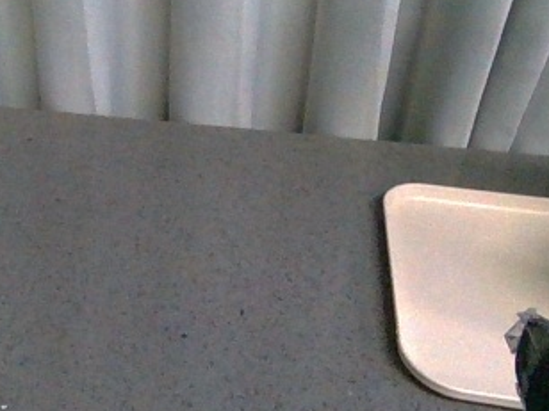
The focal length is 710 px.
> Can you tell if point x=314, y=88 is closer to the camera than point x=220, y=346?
no
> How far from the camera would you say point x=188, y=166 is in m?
0.636 m
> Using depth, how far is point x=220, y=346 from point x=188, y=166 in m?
0.235 m
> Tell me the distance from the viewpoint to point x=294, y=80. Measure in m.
0.705 m
